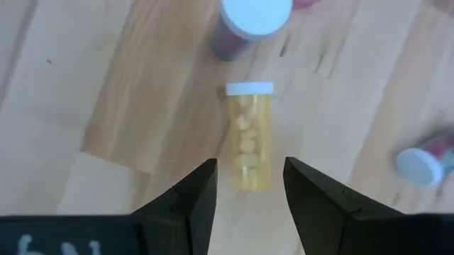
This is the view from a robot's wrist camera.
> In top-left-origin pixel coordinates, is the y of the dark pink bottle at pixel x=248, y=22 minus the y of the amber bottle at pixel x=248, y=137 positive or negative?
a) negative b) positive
a
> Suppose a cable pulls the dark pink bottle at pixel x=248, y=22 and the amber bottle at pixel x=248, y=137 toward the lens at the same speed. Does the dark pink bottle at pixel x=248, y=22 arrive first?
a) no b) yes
b
